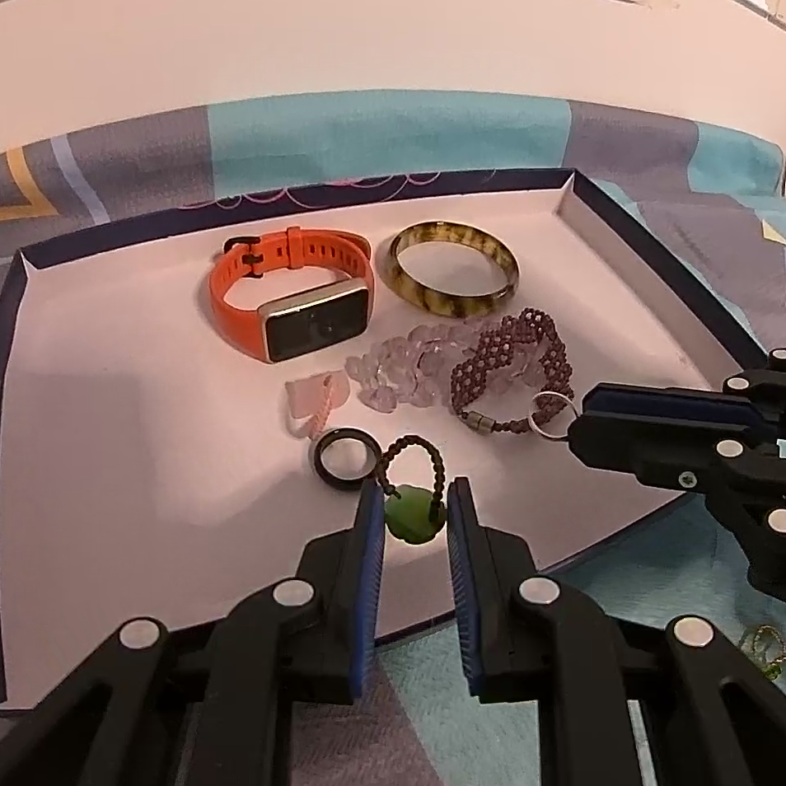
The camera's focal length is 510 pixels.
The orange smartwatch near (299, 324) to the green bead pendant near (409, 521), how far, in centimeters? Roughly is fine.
8 cm
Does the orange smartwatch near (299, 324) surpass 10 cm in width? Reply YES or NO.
NO
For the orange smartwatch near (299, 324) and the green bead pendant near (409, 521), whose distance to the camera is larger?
the orange smartwatch
